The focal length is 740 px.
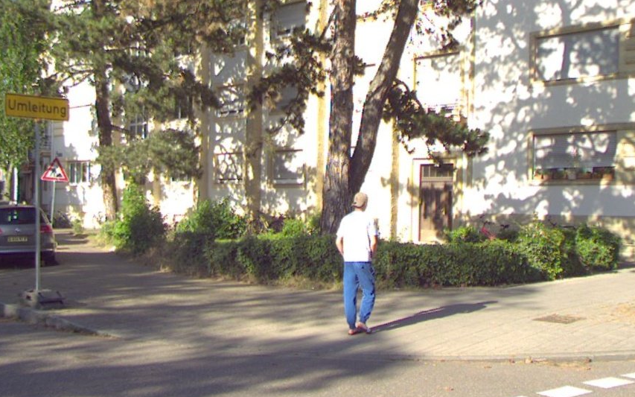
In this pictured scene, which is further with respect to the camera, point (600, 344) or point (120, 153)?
point (120, 153)

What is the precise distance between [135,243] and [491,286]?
9.39m

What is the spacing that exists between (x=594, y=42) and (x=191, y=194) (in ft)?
65.1

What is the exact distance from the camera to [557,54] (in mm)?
24862

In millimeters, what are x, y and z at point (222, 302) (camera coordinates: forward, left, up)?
(11174, 1463, -1529)

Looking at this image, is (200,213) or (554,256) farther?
(200,213)

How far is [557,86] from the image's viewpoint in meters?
24.7

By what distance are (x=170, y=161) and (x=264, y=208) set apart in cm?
690

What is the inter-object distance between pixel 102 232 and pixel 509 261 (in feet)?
52.1

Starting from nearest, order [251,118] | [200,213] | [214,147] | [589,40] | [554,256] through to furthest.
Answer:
[554,256]
[589,40]
[200,213]
[251,118]
[214,147]

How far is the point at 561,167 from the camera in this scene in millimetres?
24430

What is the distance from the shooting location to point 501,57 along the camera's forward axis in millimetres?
25876

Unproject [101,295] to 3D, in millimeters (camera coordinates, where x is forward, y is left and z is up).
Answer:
(11038, 3311, -1422)

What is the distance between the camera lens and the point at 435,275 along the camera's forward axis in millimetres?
13973

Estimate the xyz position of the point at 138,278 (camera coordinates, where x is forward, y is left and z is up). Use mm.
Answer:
(13121, 3268, -1408)

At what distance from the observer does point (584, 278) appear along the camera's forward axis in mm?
14804

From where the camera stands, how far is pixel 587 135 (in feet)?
79.5

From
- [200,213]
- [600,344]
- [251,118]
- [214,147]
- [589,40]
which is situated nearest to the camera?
[600,344]

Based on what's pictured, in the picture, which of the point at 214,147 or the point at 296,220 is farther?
the point at 214,147

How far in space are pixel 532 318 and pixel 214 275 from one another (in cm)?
631

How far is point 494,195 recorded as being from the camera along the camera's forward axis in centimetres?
2600

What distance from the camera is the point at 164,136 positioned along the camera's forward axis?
2911 cm

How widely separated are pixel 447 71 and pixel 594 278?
14.3 meters
